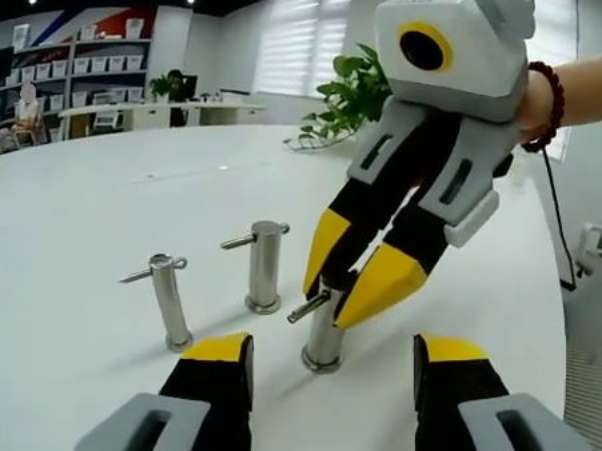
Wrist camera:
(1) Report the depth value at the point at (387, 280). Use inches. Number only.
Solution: 4.7
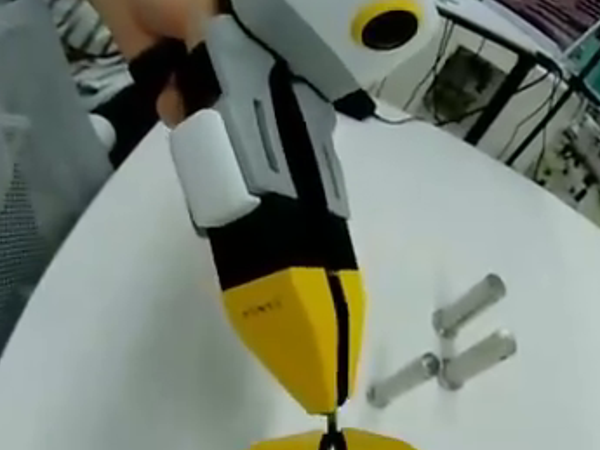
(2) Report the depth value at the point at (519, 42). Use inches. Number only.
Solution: 16.8
